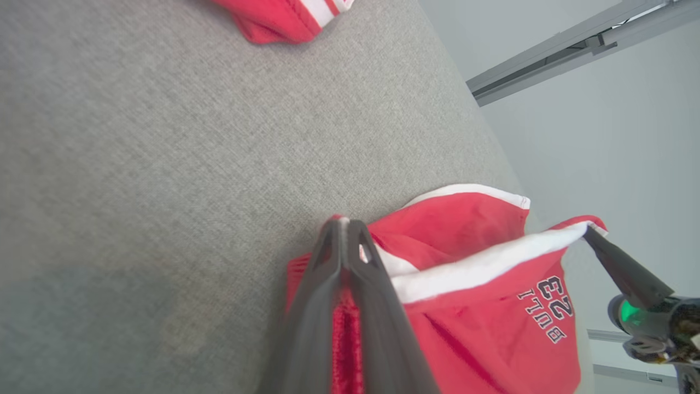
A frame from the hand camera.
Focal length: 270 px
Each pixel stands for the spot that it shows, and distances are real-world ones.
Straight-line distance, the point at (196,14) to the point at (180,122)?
Around 4.9 cm.

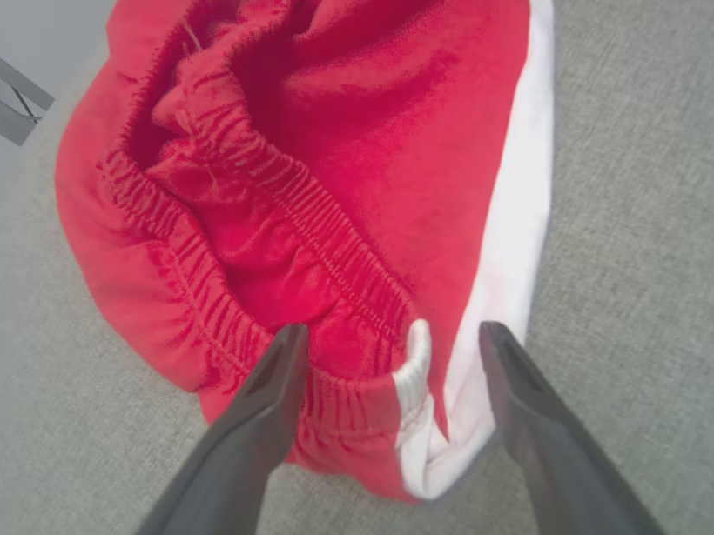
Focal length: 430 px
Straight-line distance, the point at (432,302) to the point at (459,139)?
Around 5.6 cm.

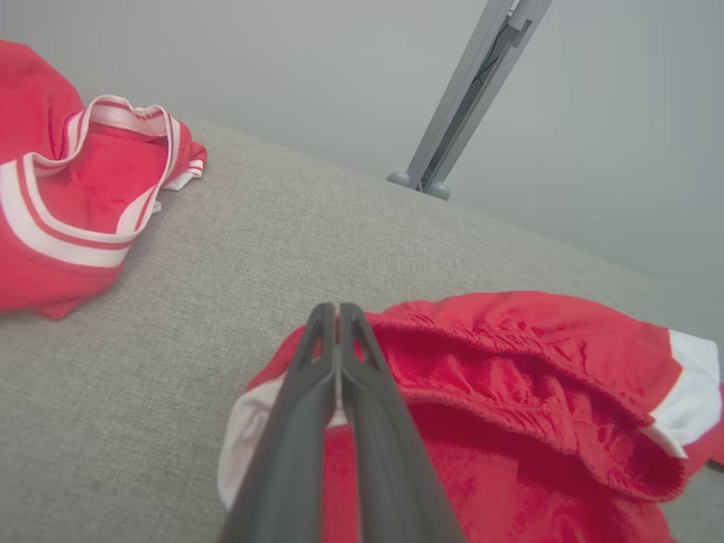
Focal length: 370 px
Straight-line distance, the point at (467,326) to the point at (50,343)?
Around 19.2 cm.

